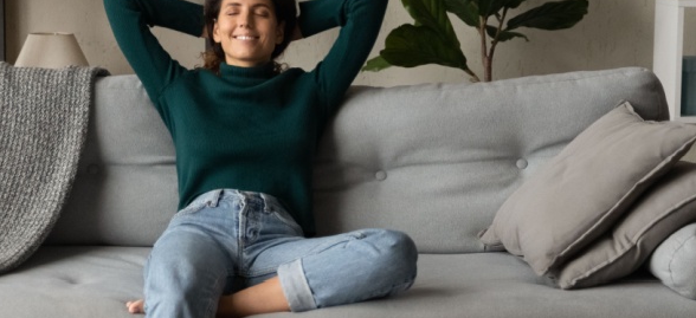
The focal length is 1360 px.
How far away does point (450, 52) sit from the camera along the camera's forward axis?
3636 millimetres

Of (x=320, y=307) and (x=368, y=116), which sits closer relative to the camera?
(x=320, y=307)

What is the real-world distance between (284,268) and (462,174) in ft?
2.23

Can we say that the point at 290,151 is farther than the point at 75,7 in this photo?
No

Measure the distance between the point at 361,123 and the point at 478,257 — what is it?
37 centimetres

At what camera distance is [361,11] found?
2828 millimetres

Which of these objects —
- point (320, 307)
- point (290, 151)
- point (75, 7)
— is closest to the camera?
point (320, 307)

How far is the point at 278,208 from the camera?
2.55 m

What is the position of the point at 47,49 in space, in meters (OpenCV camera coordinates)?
(-0.78, -0.29, 3.50)

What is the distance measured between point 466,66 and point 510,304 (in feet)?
4.99

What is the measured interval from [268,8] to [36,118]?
1.73ft

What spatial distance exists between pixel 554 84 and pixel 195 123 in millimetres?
753

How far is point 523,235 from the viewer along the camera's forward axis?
8.20ft

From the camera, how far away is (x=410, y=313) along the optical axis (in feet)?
7.29

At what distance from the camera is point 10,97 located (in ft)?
9.09

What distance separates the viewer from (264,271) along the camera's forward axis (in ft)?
7.79

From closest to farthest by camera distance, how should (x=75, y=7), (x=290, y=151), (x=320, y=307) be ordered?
(x=320, y=307), (x=290, y=151), (x=75, y=7)

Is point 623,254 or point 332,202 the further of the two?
point 332,202

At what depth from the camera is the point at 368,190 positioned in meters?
2.81

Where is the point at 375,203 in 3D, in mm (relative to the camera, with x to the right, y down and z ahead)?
(57, 92, 2796)

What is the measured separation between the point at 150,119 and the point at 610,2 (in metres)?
1.70

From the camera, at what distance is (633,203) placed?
7.85ft

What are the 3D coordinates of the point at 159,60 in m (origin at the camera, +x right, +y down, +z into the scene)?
(-0.39, -0.20, 2.76)
